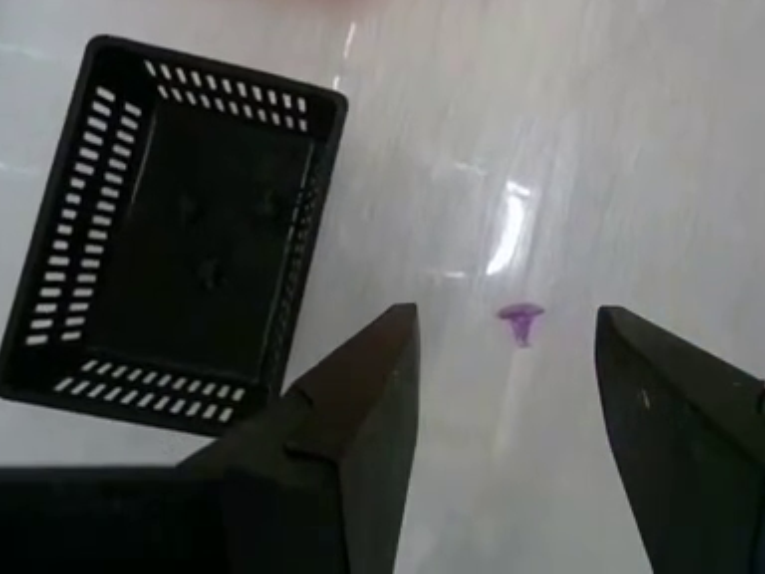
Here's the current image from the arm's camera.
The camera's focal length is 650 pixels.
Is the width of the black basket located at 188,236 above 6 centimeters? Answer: Yep
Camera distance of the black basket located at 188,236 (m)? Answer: 0.319 meters
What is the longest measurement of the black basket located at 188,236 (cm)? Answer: 15.5 centimeters
